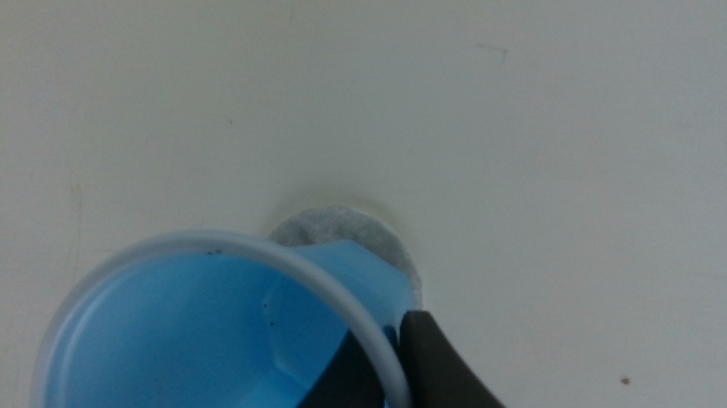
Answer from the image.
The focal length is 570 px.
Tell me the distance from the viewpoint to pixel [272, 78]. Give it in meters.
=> It's 0.279 m away.
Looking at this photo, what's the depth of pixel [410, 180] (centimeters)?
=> It's roughly 26.4 cm from the lens.
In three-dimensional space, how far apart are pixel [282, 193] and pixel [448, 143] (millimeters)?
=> 82 mm or so.
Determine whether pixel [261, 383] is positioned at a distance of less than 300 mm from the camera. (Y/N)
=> Y
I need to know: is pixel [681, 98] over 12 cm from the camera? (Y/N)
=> Y
